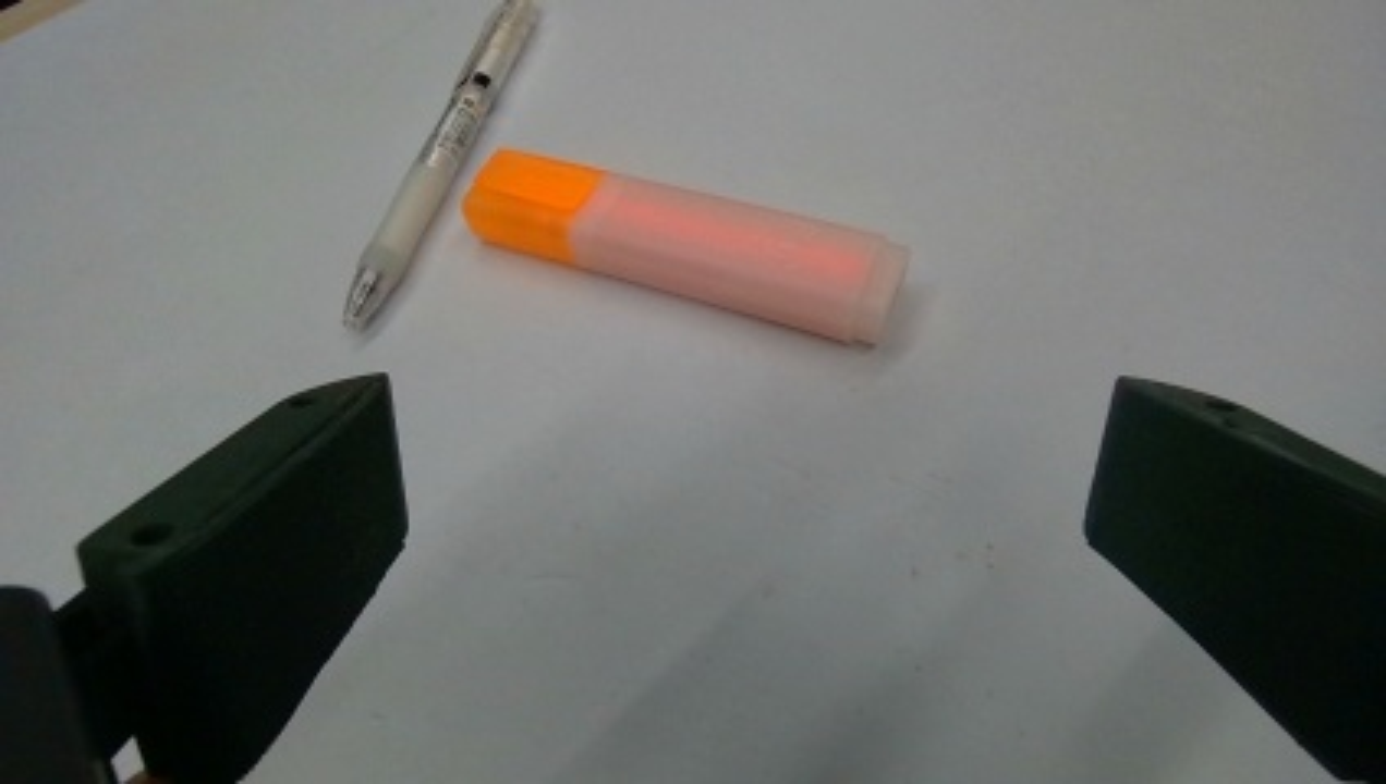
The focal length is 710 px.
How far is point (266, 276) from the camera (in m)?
0.21
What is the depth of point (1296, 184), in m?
0.17
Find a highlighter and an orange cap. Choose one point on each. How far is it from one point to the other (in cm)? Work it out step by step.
Highlighter: pixel (795, 269), depth ≈ 16.3 cm
Orange cap: pixel (531, 191), depth ≈ 18.4 cm
Difference across the image ≈ 7.0 cm
Depth difference = 18.4 - 16.3 = 2.1 cm
Total distance = sqrt(difference across the image^2 + depth difference^2) = sqrt(7.0^2 + 2.1^2) = 7.3 cm
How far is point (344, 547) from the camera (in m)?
0.08
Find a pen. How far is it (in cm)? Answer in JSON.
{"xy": [387, 256], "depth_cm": 19.6}
